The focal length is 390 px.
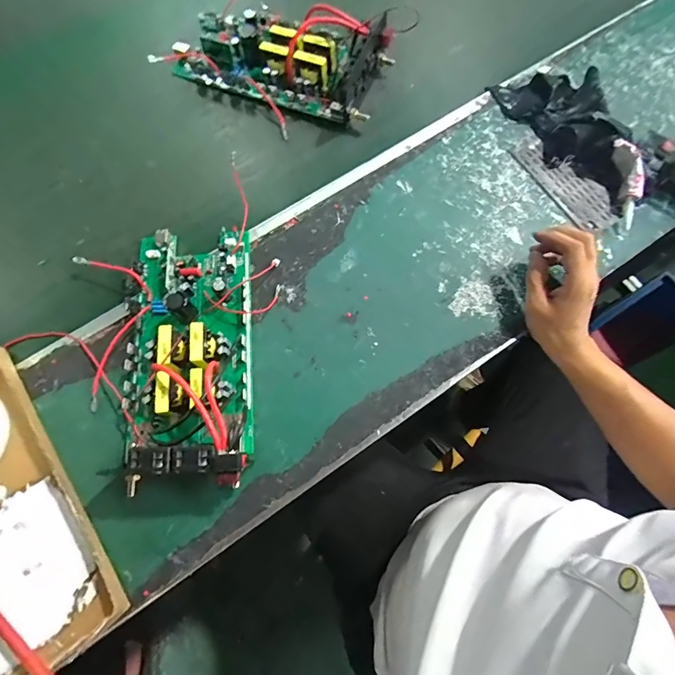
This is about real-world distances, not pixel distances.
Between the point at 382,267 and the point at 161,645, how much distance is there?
3.658ft

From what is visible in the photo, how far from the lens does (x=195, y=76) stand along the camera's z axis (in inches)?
20.88

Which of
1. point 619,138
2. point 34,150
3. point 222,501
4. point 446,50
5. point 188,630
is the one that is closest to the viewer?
point 222,501

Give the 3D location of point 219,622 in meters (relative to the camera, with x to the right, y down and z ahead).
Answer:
(-0.306, 0.735, 1.005)

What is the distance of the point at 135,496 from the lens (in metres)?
0.392

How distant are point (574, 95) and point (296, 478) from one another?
59.7 cm

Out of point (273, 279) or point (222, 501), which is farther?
point (273, 279)

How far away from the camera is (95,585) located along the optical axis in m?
0.377

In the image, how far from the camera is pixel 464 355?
1.450ft

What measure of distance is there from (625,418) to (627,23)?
0.563m

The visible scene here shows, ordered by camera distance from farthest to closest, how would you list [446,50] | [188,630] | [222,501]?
1. [446,50]
2. [188,630]
3. [222,501]

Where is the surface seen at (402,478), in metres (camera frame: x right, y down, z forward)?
(0.096, 0.209, 0.580)

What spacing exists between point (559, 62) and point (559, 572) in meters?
0.637

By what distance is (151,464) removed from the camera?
1.179 feet

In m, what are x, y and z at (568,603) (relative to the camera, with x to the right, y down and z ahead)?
(0.137, 0.158, 0.231)

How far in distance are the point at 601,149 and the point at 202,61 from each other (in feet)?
1.726

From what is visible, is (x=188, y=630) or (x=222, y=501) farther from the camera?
(x=188, y=630)

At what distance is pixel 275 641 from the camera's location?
98.8cm

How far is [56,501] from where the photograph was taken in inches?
15.48

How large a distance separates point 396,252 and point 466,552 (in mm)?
334

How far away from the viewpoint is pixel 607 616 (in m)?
0.205

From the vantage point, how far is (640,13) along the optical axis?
0.553 metres
